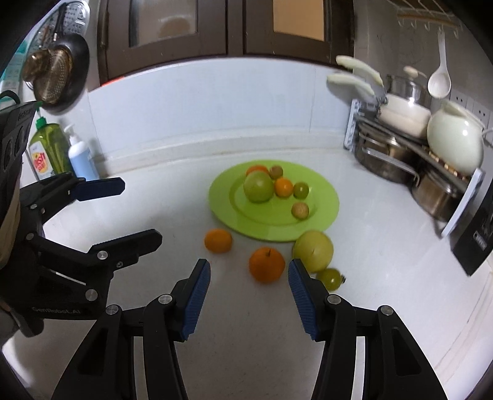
Q: What's the big green fruit at column 257, row 185's width in m?
A: 0.048 m wide.
Q: How far from the camera would you say the green plate is in m?
A: Somewhere near 0.280 m.
Q: Which is nearer to us in this shot, the large yellow-green fruit at column 312, row 247 or the big green fruit at column 257, row 185?
A: It's the large yellow-green fruit.
